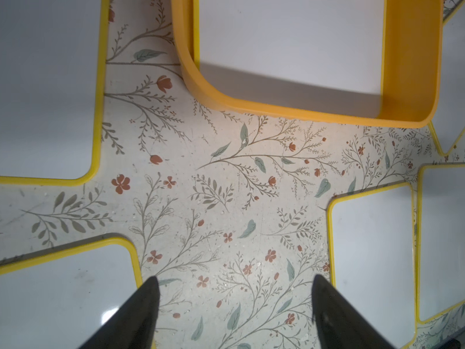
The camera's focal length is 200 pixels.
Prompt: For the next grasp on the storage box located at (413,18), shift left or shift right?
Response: I'd say right.

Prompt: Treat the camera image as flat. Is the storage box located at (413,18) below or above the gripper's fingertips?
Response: In the camera image, the storage box located at (413,18) is above the gripper's fingertips.

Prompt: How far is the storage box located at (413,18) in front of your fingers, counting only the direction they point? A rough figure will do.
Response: About 28 cm along the axis.

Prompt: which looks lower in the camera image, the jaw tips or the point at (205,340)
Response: The point at (205,340) is lower in the camera image.

